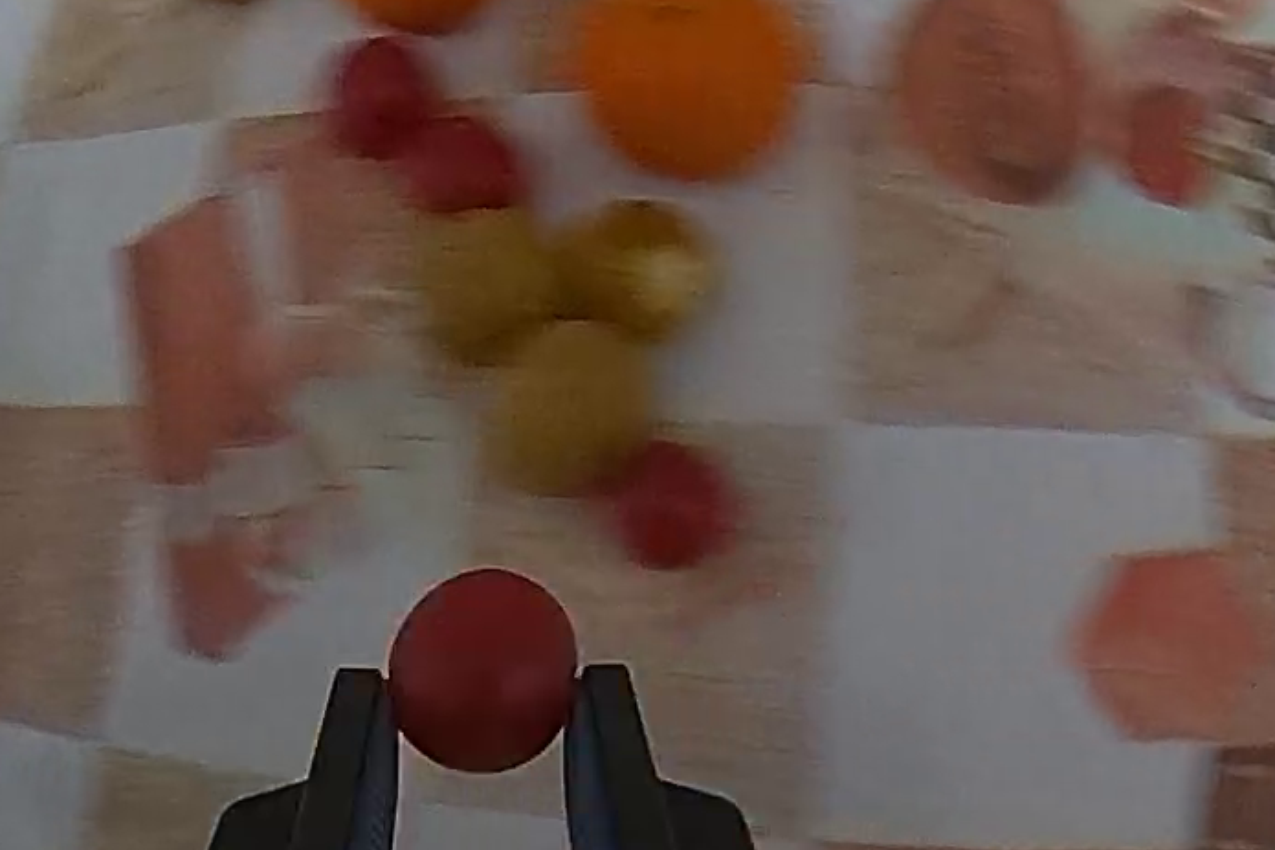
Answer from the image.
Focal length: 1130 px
Query: To focus on the red cherry tomato at (485, 656) instead of the dull yellow fruit at (567, 423), should a photographer set the lens farther or nearer? Answer in JSON.
Result: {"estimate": "nearer"}
Query: If the red cherry tomato at (485, 656) and the dull yellow fruit at (567, 423) swapped places, would the red cherry tomato at (485, 656) end up closer to the camera than it is now? Answer in JSON.
Result: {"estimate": "no"}
Query: After a quarter turn clockwise of the image, which of the dull yellow fruit at (567, 423) or the red cherry tomato at (485, 656) lies closer to the left edge? Answer in JSON.
Result: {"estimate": "the red cherry tomato"}
